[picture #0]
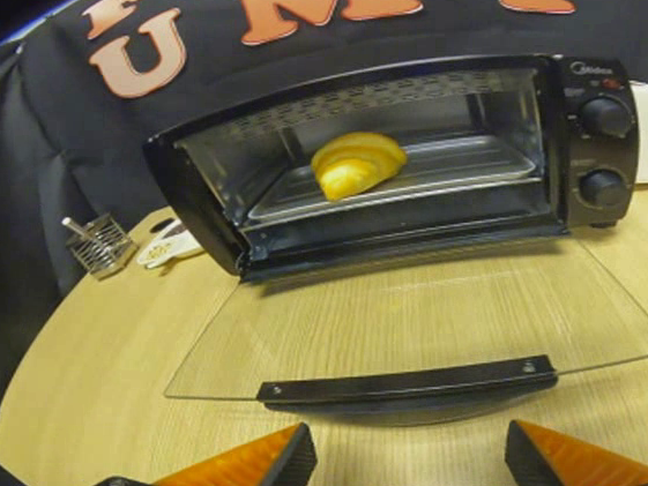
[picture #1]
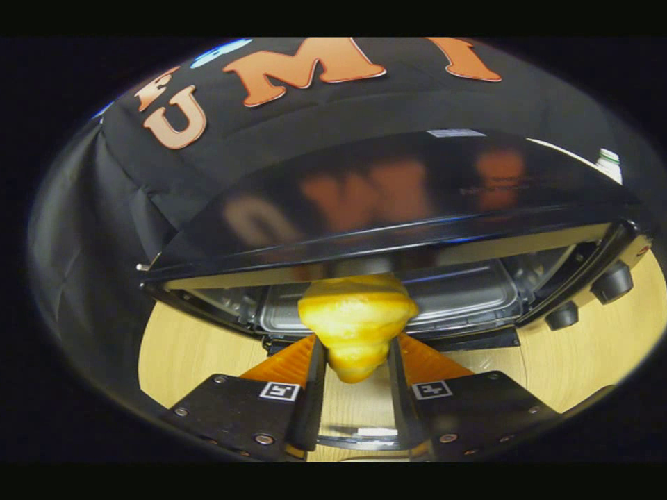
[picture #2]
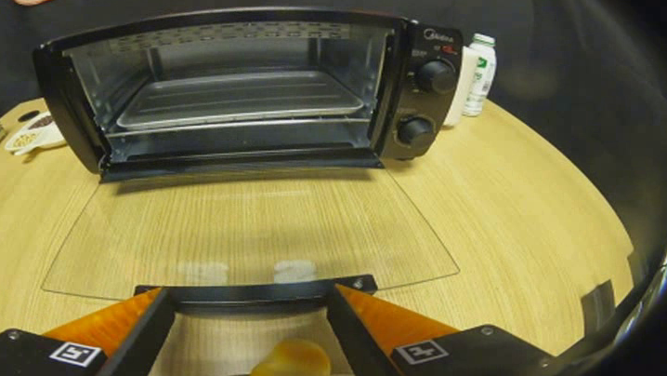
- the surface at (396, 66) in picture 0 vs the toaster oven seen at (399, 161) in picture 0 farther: the toaster oven seen at (399, 161) in picture 0
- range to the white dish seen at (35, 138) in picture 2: 31.0 centimeters
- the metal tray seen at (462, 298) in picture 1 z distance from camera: 18.0 centimeters
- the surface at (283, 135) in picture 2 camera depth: 30.5 centimeters
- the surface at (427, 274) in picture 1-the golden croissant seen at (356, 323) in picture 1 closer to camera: the golden croissant seen at (356, 323) in picture 1
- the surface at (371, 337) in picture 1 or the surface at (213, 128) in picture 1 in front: the surface at (371, 337) in picture 1
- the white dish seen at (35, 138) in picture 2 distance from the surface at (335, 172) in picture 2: 48.8 centimeters
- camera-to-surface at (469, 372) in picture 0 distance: 16.0 centimeters
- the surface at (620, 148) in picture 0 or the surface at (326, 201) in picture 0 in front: the surface at (620, 148) in picture 0
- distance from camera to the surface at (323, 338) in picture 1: 12.8 centimeters
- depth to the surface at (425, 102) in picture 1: 44.0 centimeters
